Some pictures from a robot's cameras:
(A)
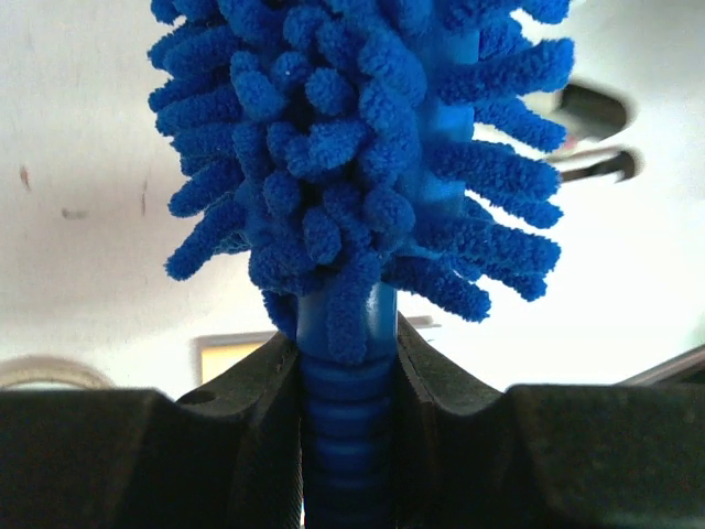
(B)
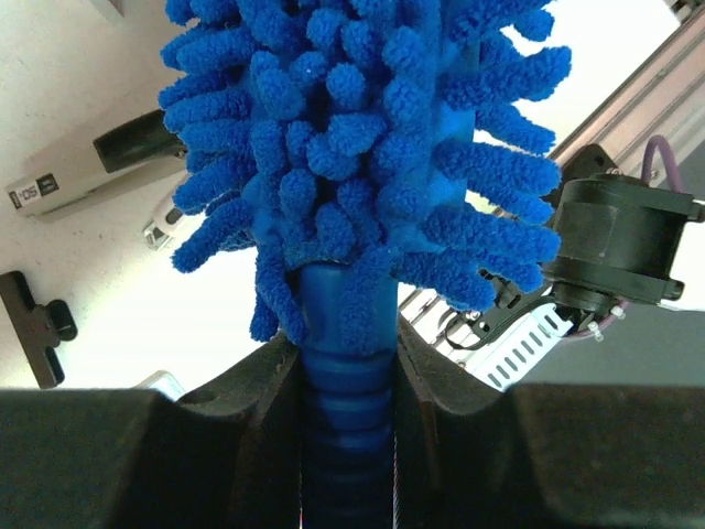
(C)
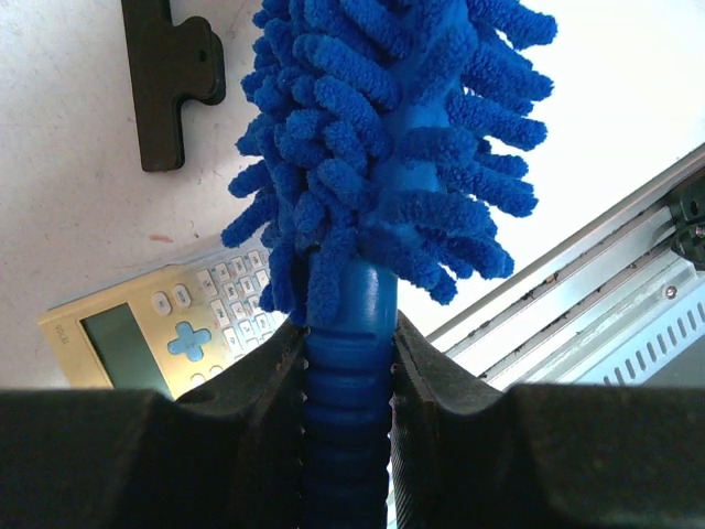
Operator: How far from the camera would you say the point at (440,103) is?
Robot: The camera is 10.6 centimetres from the point at (440,103).
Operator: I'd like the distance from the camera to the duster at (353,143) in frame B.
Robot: Roughly 8.1 centimetres.
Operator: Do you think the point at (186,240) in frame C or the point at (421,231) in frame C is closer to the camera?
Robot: I'd say the point at (421,231) in frame C.
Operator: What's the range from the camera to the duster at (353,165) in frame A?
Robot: It's roughly 8.4 centimetres from the lens.
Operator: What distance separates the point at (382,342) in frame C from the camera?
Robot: Approximately 11.2 centimetres.
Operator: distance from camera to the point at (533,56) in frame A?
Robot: Roughly 7.8 centimetres from the viewpoint.
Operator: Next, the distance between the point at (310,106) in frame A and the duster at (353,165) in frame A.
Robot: They're about 1.5 centimetres apart.
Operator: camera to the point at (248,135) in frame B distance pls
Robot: Around 9.6 centimetres.
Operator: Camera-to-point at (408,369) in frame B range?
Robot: Roughly 9.1 centimetres from the viewpoint.
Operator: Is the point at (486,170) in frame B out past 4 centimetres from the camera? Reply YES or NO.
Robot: YES.
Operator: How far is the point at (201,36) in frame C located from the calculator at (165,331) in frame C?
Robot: Roughly 14.2 centimetres.
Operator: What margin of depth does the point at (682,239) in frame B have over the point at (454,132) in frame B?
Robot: The point at (682,239) in frame B is 15.7 centimetres farther back.
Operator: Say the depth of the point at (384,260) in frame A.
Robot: About 9.0 centimetres from the camera.
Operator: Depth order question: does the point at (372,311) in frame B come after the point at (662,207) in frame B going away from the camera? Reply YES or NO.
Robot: NO.
